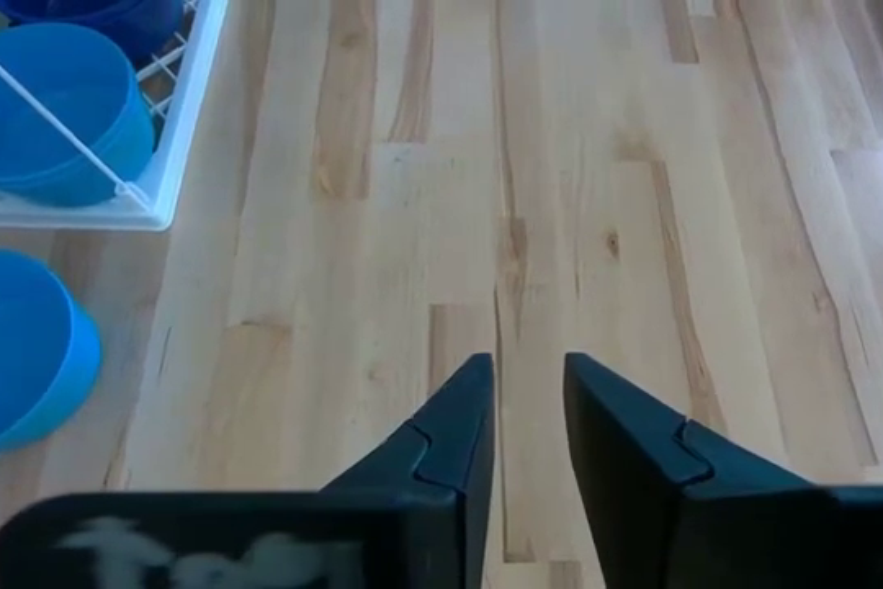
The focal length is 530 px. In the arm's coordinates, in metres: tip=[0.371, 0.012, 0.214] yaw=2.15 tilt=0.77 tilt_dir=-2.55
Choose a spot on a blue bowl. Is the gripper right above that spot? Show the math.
Blue bowl: at (31, 329)
Going straight down, the gripper lands at: (512, 474)
Error right in the picture ≈ -0.296 m
Error up in the picture ≈ 0.080 m
Picture right, in the arm's axes = (cos(yaw), sin(yaw)) = (cos(2.15), sin(2.15)) = (-0.547, 0.837)
Picture up, in the arm's axes = (-sin(yaw), cos(yaw)) = (-0.837, -0.547)
Move = error right × picture right + error up × picture up = -0.296 × (-0.547, 0.837) + 0.080 × (-0.837, -0.547) = (0.095, -0.292) m
Goal = tip + move = (0.371, 0.012) + (0.095, -0.292) = (0.466, -0.280) m
Length of the move = √(0.095² + (-0.292)²) = 0.307 m
Lined up (within 0.02 m)? 0.307 ≥ 0.02, so no
